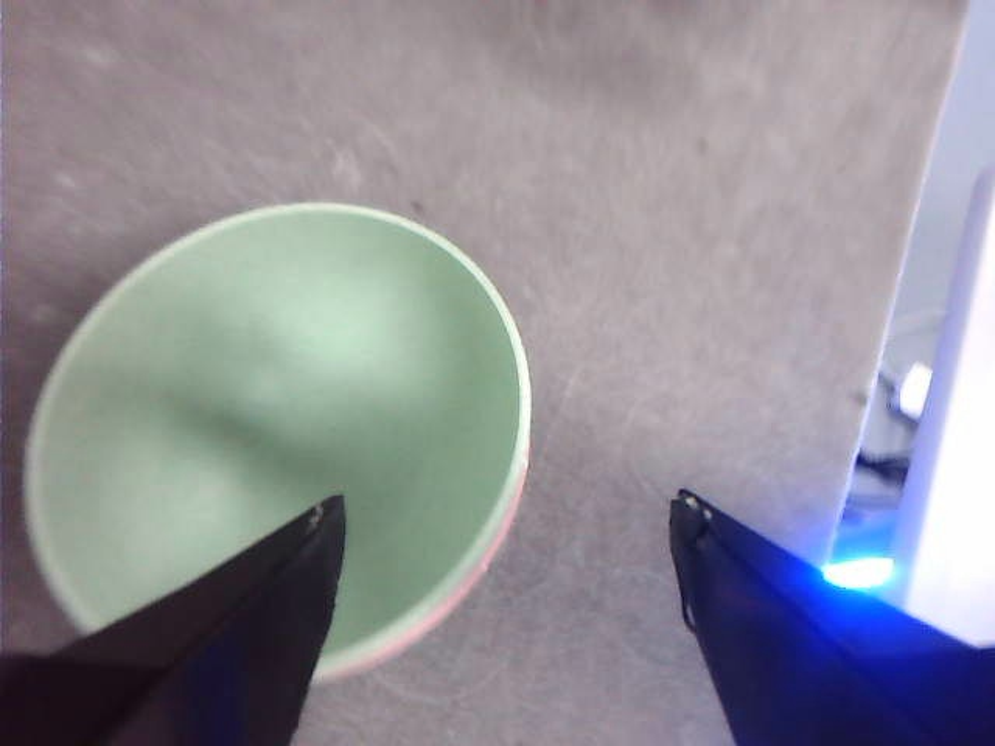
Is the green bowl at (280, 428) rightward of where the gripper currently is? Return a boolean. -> false
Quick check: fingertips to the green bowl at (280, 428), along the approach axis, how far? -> Estimated 0.15 m.
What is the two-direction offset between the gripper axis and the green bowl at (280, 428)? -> Shift 0.09 m to the left and 0.05 m down.
